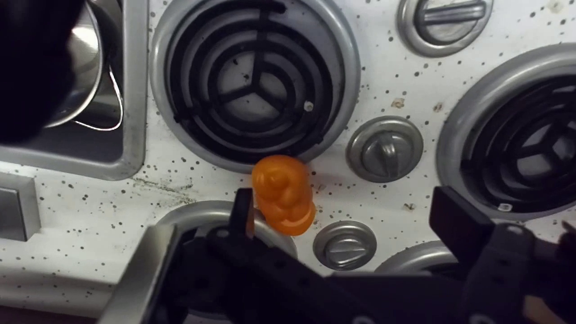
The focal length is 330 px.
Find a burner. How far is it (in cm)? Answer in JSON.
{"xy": [254, 116], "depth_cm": 23.2}
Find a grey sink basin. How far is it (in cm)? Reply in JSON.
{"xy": [73, 149], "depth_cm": 24.7}
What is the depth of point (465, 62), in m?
0.214
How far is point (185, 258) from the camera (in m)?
0.108
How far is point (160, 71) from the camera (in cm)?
21.3
